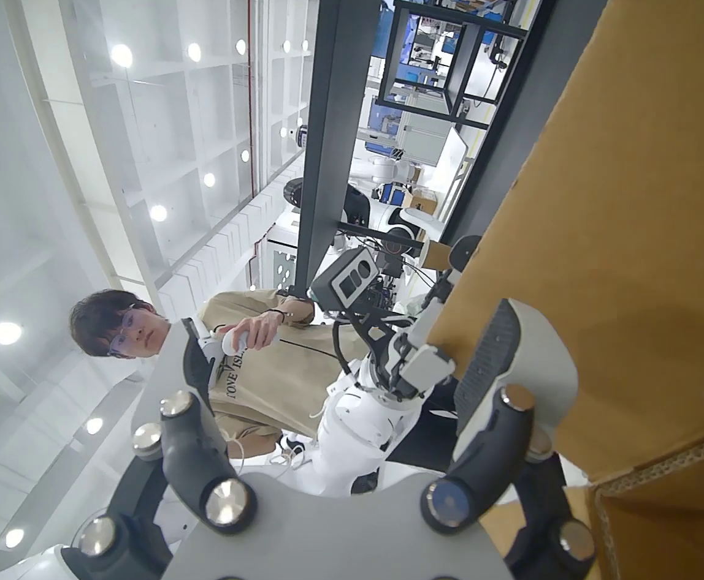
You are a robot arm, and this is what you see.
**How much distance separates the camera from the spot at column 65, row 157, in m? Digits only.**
2.876

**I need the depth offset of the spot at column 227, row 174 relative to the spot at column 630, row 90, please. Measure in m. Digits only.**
4.948

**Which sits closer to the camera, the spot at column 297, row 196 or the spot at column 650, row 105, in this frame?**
spot at column 650, row 105

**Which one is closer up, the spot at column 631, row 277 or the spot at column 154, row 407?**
spot at column 154, row 407

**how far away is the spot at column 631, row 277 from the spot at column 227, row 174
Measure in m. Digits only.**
5.747

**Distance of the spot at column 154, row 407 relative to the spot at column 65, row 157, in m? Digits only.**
4.260

